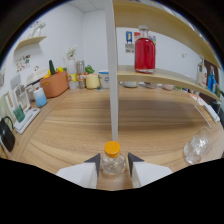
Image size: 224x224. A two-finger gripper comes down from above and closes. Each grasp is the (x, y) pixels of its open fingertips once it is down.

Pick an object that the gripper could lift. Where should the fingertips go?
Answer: [[96, 175], [126, 144]]

